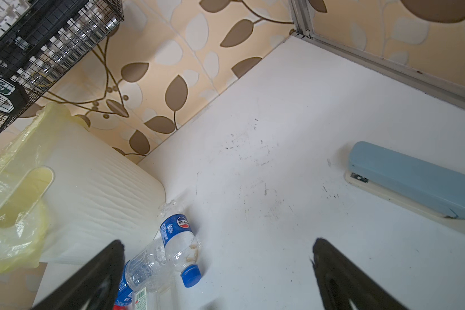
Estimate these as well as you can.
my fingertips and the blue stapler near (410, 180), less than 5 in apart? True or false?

False.

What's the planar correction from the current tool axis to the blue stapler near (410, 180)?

8.1 in right; 1.4 in down.

